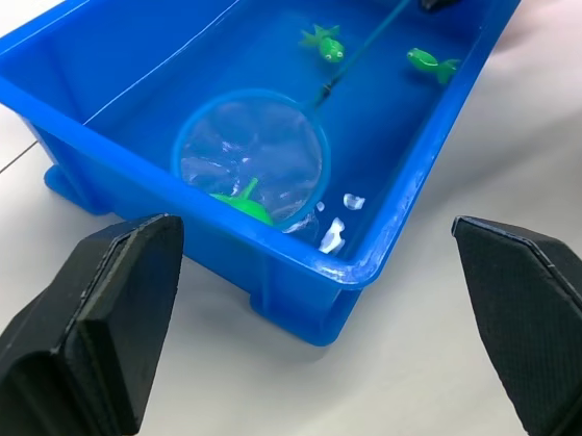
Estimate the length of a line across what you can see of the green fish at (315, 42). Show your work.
Actual size ≈ 2.8 cm
Edges: (301, 42), (340, 44)
Size in the image = √((340 − 301)² + (44 − 42)²) = 39 px
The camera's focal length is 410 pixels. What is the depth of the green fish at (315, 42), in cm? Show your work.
Depth = focal length × actual size / size in the image = 410 × 2.8 / 39 = 29.4 cm
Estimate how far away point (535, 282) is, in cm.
6.9
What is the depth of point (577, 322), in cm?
6.1
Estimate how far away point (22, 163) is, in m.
0.246
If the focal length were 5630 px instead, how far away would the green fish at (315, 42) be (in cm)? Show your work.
Depth = focal length × actual size / size in the image = 5630 × 2.8 / 39 = 404.2 cm
